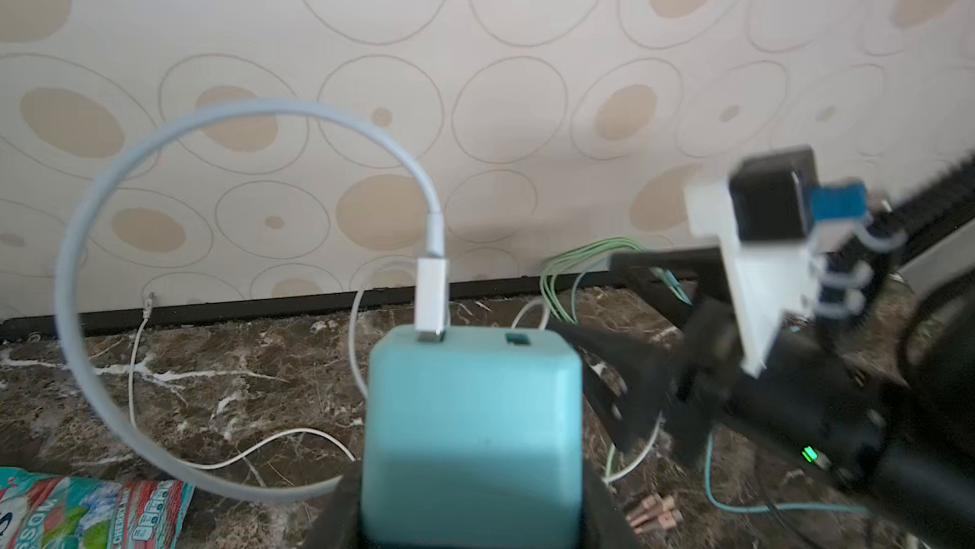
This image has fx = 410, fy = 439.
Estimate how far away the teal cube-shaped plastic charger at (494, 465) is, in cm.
7.5
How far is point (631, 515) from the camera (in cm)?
37.5
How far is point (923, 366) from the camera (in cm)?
16.2
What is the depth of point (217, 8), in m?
0.263
